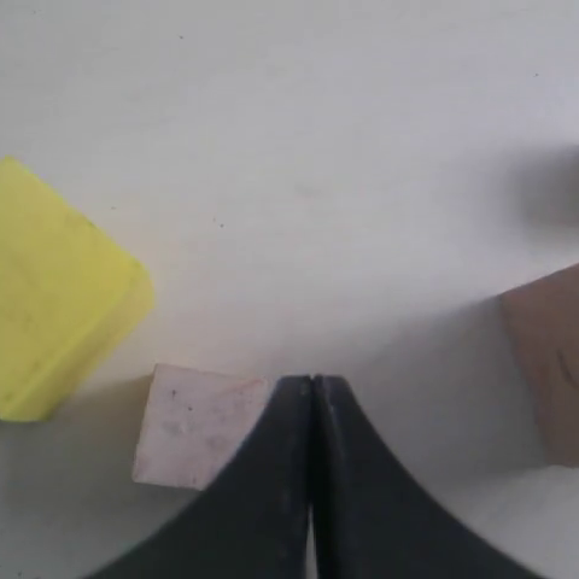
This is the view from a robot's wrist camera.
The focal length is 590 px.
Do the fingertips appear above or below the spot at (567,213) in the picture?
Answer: In the picture, the fingertips are below the spot at (567,213).
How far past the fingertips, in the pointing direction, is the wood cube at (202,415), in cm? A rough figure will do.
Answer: 7 cm ahead.
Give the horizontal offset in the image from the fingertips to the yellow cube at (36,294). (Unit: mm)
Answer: About 84 mm left.
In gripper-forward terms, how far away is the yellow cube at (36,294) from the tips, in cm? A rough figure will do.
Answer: 6 cm in the pointing direction.
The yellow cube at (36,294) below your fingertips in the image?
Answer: No.
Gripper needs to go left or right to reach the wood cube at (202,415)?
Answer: Left, as far as I can tell.
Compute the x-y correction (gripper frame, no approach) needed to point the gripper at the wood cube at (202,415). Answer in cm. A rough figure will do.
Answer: Move 4 cm left and 5 cm down.
